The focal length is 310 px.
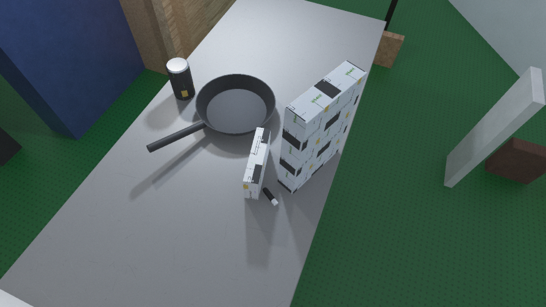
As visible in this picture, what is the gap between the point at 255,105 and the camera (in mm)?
989

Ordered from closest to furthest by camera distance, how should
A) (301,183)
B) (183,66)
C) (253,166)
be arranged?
(253,166) < (301,183) < (183,66)

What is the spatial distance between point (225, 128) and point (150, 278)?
1.452ft

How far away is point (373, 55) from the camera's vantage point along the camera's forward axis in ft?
3.764

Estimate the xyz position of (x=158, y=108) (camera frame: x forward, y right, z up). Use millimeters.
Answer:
(973, -356, 141)

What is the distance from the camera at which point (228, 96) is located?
1.004 metres

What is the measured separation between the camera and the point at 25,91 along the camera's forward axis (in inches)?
64.16

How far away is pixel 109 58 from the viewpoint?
6.382 ft

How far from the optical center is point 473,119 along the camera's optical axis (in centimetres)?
214.7

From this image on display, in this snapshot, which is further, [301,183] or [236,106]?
[236,106]

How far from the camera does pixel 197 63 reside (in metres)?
1.089

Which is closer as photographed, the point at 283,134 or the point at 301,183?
the point at 283,134

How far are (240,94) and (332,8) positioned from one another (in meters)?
0.612

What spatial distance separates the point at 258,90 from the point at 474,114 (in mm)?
1856

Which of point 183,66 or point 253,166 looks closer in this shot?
point 253,166

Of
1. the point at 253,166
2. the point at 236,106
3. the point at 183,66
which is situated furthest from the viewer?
the point at 236,106

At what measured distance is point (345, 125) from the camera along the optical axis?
0.792 m

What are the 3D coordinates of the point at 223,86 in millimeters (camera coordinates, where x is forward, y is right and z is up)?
(1009, -160, 217)

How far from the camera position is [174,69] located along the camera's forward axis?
0.894 meters

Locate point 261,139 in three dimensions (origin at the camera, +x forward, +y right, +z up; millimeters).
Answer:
(809, -31, 35)

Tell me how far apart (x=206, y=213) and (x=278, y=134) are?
310mm

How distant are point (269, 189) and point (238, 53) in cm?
55.4

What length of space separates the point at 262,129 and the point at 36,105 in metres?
1.580
